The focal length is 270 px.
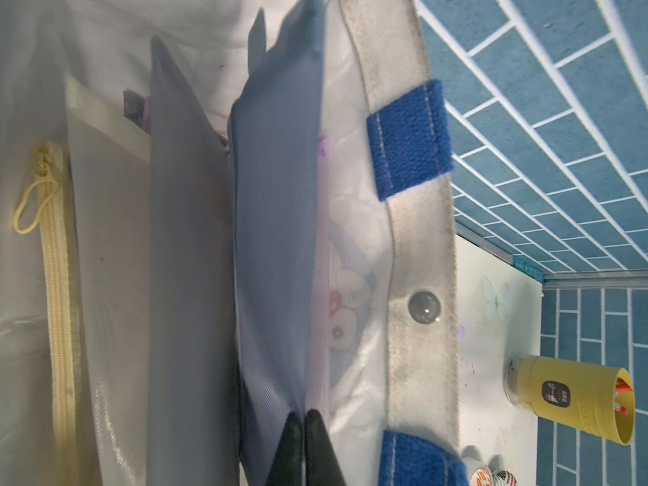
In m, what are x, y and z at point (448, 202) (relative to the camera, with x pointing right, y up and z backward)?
(0.053, 0.016, -0.121)

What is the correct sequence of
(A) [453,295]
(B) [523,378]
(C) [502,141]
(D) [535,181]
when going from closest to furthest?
(A) [453,295] → (C) [502,141] → (D) [535,181] → (B) [523,378]

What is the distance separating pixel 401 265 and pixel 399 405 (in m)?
0.060

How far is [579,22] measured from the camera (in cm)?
22.0

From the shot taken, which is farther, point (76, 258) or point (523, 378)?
point (523, 378)

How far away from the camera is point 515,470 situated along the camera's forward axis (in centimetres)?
59.8

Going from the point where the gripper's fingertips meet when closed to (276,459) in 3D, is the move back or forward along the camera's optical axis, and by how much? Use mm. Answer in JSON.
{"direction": "back", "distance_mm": 26}

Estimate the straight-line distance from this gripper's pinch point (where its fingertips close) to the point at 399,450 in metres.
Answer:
0.061

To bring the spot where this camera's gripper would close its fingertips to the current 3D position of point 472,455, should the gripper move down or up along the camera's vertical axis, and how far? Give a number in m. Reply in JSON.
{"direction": "down", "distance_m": 0.318}

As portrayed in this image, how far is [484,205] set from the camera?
0.473m

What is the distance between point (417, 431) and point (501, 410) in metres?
0.620

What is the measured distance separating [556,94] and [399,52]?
0.246 metres

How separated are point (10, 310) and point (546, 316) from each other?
0.958m

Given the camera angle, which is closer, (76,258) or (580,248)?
(76,258)

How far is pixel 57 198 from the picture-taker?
130 millimetres

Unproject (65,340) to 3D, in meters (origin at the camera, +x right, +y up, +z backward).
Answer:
(-0.132, -0.046, -0.128)

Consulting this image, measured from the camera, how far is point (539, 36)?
23.3cm

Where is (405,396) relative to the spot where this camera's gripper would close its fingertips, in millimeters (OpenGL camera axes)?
(43, -11, -30)

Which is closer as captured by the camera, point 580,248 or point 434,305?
point 434,305

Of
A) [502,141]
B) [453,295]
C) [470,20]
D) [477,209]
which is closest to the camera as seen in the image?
[453,295]

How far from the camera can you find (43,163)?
4.99 inches

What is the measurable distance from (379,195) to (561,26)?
222 mm

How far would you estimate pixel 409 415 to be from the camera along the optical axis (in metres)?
0.122

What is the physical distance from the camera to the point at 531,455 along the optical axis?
64.1cm

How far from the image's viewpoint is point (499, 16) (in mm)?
225

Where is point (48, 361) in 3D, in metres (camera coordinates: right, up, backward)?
(-0.152, -0.061, -0.137)

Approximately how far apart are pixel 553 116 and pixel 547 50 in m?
0.081
